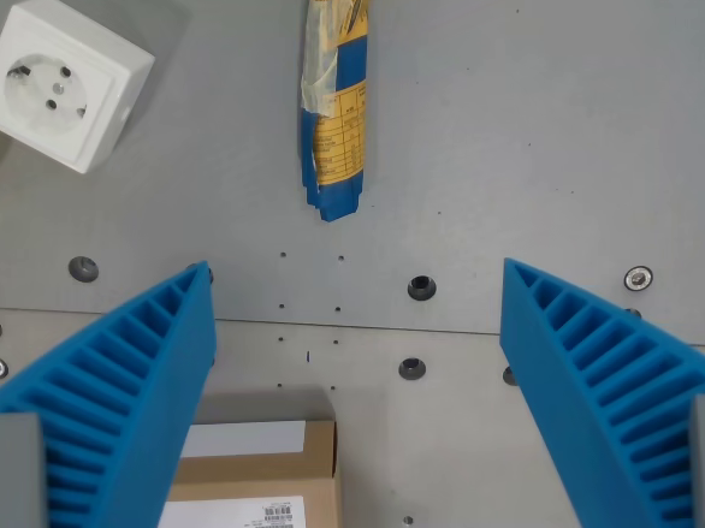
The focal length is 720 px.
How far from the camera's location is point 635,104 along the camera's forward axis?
41.1 cm

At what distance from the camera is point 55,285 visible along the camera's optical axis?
1.496 feet

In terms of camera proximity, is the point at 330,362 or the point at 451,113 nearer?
the point at 451,113

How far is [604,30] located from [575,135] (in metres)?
0.057

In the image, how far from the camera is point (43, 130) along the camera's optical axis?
14.66 inches

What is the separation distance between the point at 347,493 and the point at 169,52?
325mm

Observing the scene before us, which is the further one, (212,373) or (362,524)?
(362,524)

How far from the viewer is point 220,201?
434mm

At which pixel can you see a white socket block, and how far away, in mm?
(63, 82), 370 mm

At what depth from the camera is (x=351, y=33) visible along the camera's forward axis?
37.6cm

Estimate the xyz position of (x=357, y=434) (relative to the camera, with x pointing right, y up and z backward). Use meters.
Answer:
(0.004, -0.119, -0.506)

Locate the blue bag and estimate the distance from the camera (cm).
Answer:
(333, 100), 37.5 cm

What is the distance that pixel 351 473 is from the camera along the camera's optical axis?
1.708ft

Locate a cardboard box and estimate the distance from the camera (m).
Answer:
(261, 485), 0.443 m

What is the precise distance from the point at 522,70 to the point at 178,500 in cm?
32.4

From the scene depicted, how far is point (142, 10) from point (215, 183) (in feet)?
0.328

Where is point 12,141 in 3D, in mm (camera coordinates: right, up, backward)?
(-192, 69, -418)

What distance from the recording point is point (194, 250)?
44.7 cm

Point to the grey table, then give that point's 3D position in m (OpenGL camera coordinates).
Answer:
(544, 136), at (0.110, 0.073, -0.419)

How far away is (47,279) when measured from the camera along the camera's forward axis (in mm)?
454

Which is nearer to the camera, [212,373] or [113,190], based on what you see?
[113,190]
